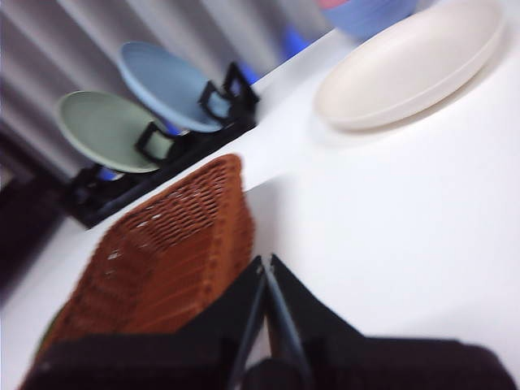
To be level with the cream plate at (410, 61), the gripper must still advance 33.4 cm.
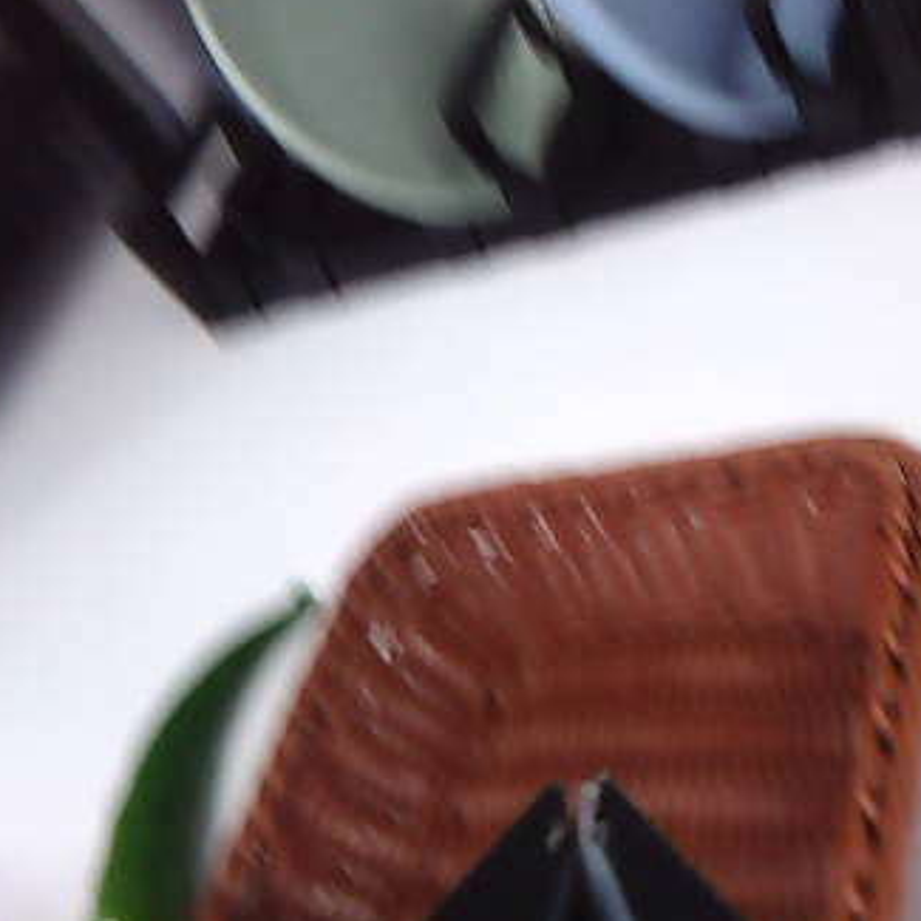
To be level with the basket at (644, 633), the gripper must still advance 26.9 cm.
